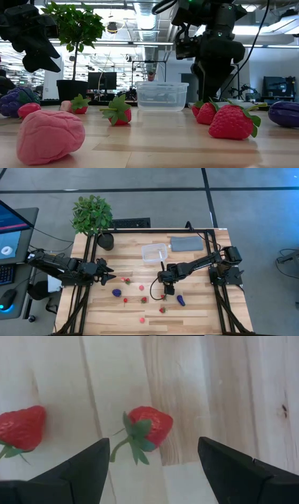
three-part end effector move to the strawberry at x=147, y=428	Left by 0.5cm, up by 0.8cm, forward by 0.5cm.
